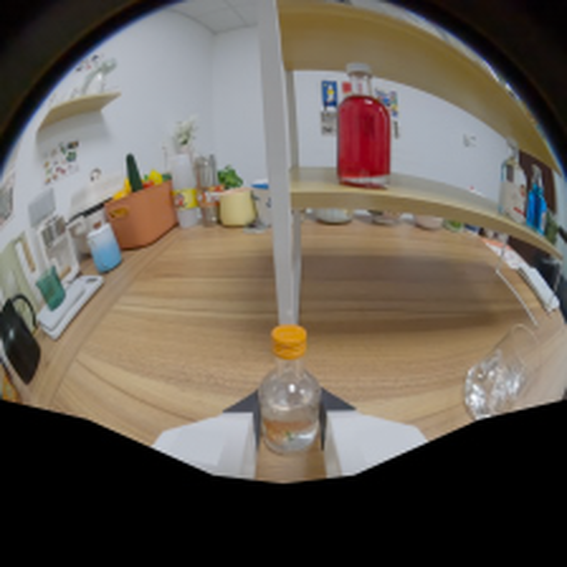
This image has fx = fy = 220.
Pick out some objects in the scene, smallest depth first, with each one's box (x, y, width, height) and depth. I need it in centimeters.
red liquid bottle: [337, 63, 53, 124], 10.1 cm
wooden shelf: [291, 167, 271, 91], 13.2 cm
blue and white cup: [86, 223, 36, 50], 37.8 cm
orange storage basket: [104, 180, 73, 71], 45.1 cm
blue and white cup: [251, 180, 20, 45], 49.1 cm
yellow pot: [220, 187, 36, 41], 51.1 cm

